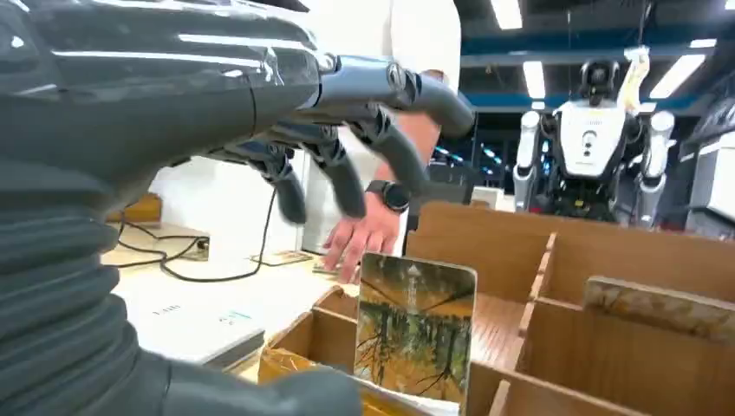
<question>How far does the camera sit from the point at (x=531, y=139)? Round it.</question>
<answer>About 190 centimetres.</answer>
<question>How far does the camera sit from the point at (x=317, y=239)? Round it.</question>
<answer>About 69 centimetres.</answer>
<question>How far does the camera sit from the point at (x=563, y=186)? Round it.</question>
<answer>About 194 centimetres.</answer>
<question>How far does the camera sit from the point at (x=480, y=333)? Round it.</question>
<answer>About 23 centimetres.</answer>
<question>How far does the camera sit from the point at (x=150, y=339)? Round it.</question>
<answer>About 24 centimetres.</answer>
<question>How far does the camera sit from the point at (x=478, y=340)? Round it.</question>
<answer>About 22 centimetres.</answer>
